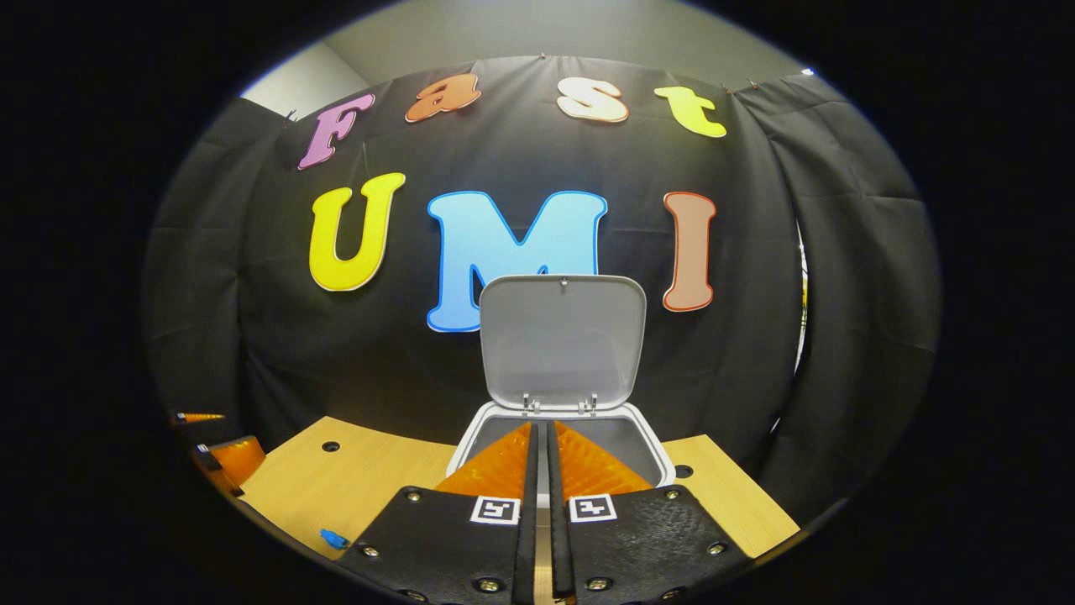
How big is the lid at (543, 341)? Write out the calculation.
Real span ≈ 19.4 cm
Opposite edges: (481, 341), (642, 341)
Span in pixels = 642 - 481 = 161 px
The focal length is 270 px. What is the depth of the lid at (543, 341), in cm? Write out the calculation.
Depth = focal length * real span / span in pixels = 270 * 19.4 / 161 = 32.5 cm
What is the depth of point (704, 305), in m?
0.529
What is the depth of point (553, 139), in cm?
49.0
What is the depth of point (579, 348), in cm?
31.5
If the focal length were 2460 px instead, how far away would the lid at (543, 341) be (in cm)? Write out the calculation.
Depth = focal length * real span / span in pixels = 2460 * 19.4 / 161 = 296.4 cm
